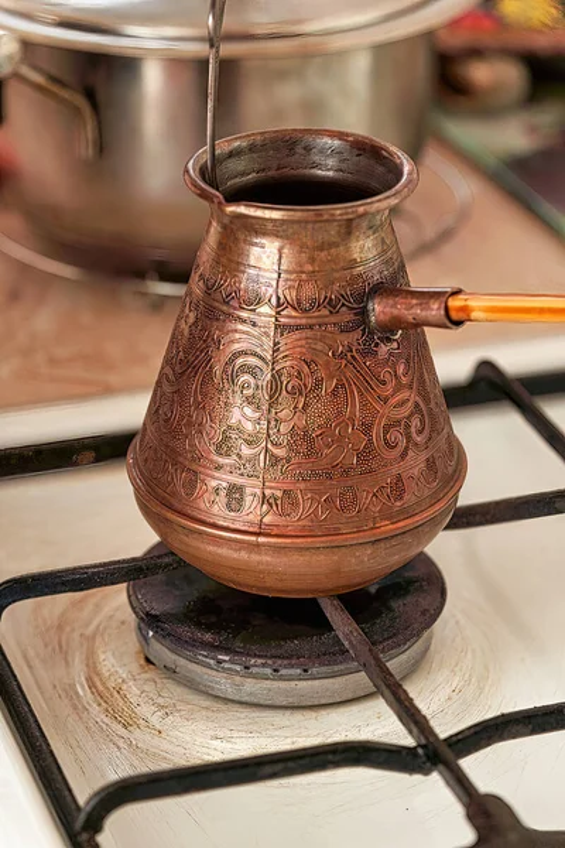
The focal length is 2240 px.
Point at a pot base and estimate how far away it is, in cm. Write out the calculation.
Location: (291, 553)
Edge pixels: (158, 536), (418, 553)
Span in the image = sqrt((418 - 158)**2 + (553 - 536)**2) = 261 px
Real span ~ 7.3 cm
Distance = focal length * real span / span in the image = 2240 * 7.3 / 261 = 62.7 cm
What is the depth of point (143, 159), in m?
0.874
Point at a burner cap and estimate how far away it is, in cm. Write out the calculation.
Location: (281, 633)
Edge pixels: (140, 639), (428, 631)
Span in the image = sqrt((428 - 140)**2 + (639 - 631)**2) = 288 px
Real span ~ 8.5 cm
Distance = focal length * real span / span in the image = 2240 * 8.5 / 288 = 66.1 cm
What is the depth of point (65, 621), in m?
0.696
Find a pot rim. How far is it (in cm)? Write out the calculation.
Location: (308, 209)
Edge pixels: (184, 175), (415, 175)
Span in the image = 415 - 184 = 231 px
Real span ~ 6.3 cm
Distance = focal length * real span / span in the image = 2240 * 6.3 / 231 = 61.1 cm
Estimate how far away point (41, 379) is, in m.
0.868
